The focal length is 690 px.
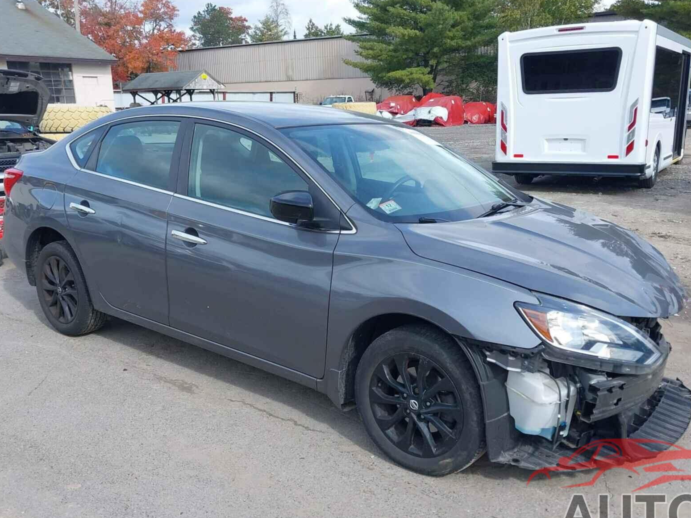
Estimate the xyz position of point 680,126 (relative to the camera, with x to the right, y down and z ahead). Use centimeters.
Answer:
(720, -284, 1493)

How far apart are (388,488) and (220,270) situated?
1549 mm

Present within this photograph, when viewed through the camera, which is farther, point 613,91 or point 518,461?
point 613,91

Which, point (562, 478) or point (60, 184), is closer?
point (562, 478)

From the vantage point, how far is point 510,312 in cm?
304

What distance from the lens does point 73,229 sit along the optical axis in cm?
490

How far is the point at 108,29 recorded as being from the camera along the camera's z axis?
5078 cm

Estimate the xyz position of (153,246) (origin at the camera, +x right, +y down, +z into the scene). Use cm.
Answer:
(-120, -8, 433)

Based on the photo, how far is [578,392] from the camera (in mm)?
3081

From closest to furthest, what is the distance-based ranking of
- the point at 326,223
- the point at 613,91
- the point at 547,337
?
the point at 547,337 < the point at 326,223 < the point at 613,91

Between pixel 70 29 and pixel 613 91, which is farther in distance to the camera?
pixel 70 29

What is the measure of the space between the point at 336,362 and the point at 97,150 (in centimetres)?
257

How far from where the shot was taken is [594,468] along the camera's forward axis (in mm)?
3441

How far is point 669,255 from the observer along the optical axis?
7602 mm

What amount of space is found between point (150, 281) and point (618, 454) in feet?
9.49

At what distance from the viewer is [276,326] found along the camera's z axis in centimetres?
379

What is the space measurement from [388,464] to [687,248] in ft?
19.3

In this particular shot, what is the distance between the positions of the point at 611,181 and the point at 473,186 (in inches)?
400

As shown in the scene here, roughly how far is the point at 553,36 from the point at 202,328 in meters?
9.48

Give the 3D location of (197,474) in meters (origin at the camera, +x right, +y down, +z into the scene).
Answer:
(-0.74, 1.08, 3.45)

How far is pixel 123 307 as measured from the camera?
15.5 feet

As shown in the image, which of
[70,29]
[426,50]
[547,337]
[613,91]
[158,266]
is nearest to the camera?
[547,337]

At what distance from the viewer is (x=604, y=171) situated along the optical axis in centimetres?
1153
